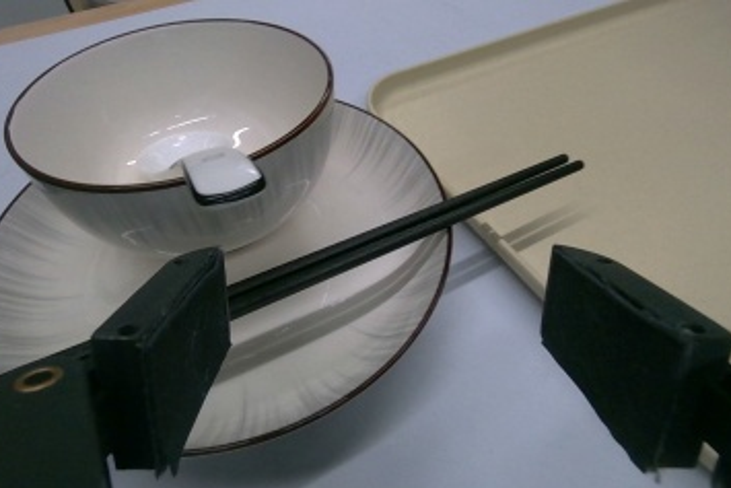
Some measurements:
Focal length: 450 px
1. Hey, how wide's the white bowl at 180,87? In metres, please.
0.11 metres
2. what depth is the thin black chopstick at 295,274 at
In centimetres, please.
15 centimetres
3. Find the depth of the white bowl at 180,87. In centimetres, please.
20 centimetres
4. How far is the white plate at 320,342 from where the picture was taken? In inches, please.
7 inches
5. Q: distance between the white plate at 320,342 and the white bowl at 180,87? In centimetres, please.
13 centimetres
